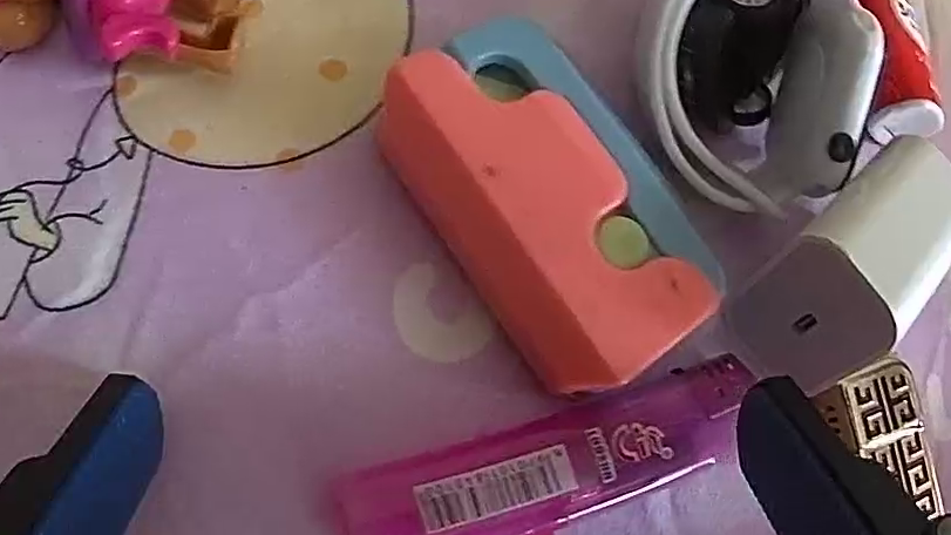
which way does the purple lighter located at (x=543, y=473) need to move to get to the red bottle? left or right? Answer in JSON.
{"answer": "right"}

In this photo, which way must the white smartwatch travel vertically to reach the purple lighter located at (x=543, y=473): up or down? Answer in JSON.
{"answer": "down"}

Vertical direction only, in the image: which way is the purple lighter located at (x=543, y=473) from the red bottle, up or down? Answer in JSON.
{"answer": "down"}

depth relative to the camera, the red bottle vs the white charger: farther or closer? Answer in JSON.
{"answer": "farther"}

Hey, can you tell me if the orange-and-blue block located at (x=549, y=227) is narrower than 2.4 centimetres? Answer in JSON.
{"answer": false}

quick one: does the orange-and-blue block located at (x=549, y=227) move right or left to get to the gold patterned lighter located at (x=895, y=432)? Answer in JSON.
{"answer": "right"}

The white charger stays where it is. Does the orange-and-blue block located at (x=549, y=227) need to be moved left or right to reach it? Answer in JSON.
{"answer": "right"}

